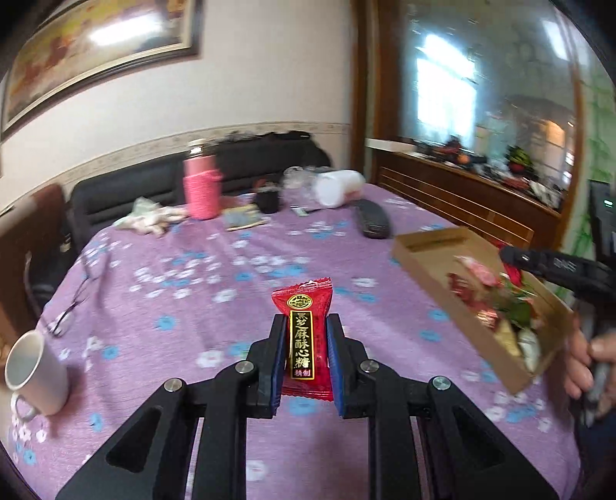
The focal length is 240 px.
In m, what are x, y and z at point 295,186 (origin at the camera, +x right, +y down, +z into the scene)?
(-0.028, -0.181, 0.575)

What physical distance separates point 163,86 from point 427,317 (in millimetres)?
1824

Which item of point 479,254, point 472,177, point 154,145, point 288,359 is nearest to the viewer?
point 288,359

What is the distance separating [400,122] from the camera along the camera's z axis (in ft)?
4.450

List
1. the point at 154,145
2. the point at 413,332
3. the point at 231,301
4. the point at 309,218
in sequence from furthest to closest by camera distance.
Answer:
the point at 154,145, the point at 309,218, the point at 231,301, the point at 413,332

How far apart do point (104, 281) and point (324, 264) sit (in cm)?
37.9

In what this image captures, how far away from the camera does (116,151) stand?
109.7 centimetres

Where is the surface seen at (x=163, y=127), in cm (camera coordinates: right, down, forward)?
(-96.3, -88.3, 119.6)

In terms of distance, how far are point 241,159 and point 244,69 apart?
722mm

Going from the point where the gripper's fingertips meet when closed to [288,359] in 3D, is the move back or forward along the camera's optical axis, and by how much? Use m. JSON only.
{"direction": "back", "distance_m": 0.027}

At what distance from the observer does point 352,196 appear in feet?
1.839

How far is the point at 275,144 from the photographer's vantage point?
1.430 m

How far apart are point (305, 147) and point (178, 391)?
1669 millimetres

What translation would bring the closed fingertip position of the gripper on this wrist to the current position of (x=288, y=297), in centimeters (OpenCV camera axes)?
(-1.0, -1.3, 0.1)

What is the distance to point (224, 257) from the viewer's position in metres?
0.370

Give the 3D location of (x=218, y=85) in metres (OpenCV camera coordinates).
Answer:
(-0.601, -1.187, 1.219)

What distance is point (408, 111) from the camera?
1273 millimetres

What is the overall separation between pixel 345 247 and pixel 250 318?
0.695ft

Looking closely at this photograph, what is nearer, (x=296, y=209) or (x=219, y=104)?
(x=296, y=209)

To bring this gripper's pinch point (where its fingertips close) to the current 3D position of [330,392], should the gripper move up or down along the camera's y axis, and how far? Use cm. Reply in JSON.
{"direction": "down", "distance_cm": 2.9}

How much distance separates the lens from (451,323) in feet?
0.822

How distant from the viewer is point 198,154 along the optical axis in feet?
1.492

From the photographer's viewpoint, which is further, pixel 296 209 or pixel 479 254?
pixel 296 209

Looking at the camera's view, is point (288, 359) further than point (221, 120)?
No

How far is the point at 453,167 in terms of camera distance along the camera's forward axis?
0.905 meters

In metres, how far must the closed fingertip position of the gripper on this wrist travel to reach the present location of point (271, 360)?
0.049

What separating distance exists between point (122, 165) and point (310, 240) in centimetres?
158.6
